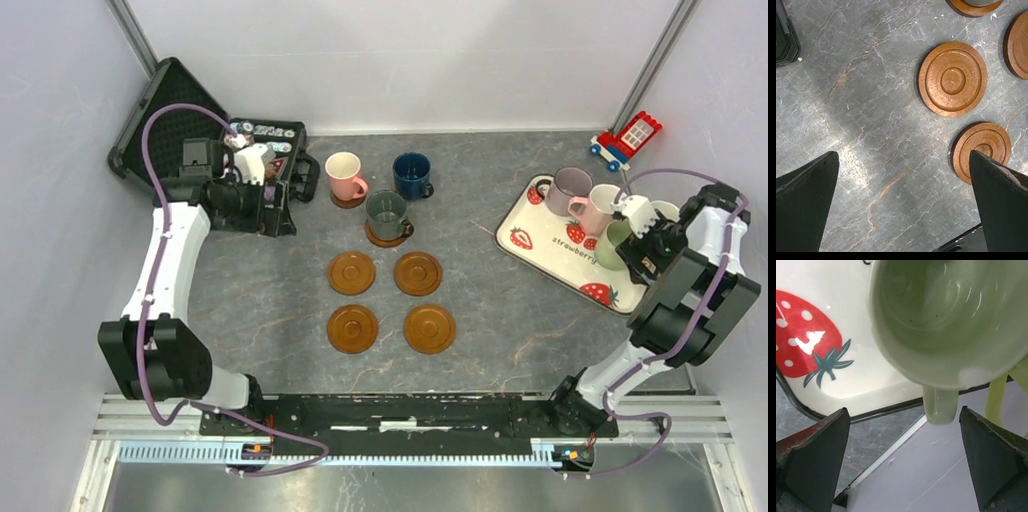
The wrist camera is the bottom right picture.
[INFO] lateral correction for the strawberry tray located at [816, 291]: Left.
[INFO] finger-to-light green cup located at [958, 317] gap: 0.09 m.
